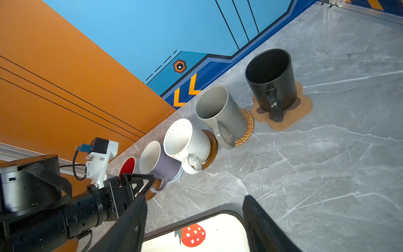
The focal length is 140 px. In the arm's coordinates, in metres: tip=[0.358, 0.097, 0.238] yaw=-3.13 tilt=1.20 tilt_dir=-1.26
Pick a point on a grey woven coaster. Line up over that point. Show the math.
Grey woven coaster: pixel (177, 175)
Spot straight below the gripper: (276, 220)
Gap right in the picture ≈ -0.231 m
Gap up in the picture ≈ 0.112 m
Picture right, in the arm's axes = (cos(yaw), sin(yaw)) = (cos(-3.13), sin(-3.13)) = (-1.000, -0.012)
Picture up, in the arm's axes = (-sin(yaw), cos(yaw)) = (0.012, -1.000)
Move = gap right × picture right + gap up × picture up = -0.231 × (-1.000, -0.012) + 0.112 × (0.012, -1.000) = (0.232, -0.109) m
New position = tip + move = (0.358, 0.097) + (0.232, -0.109) = (0.590, -0.012) m
Length of the move = √(0.232² + (-0.109)²) = 0.256 m
Lined up to begin with (within 0.02 m)? 0.256 ≥ 0.02, so no
